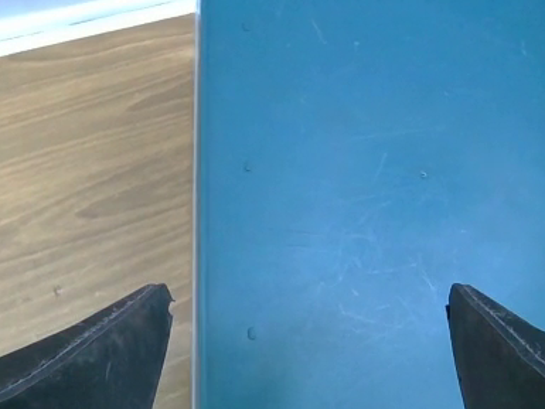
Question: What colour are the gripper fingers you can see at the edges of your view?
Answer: Dark grey to black

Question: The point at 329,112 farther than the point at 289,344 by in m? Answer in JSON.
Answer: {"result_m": 0.043}

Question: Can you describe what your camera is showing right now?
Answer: I'm looking down at a smooth blue surface with scratches and small marks on it, next to a brown wood-grain surface on the left. Two dark gripper fingers reach in from the lower corners, with nothing held between them. A pale strip crosses the top left corner.

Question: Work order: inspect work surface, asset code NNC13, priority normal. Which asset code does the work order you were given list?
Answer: NNC13

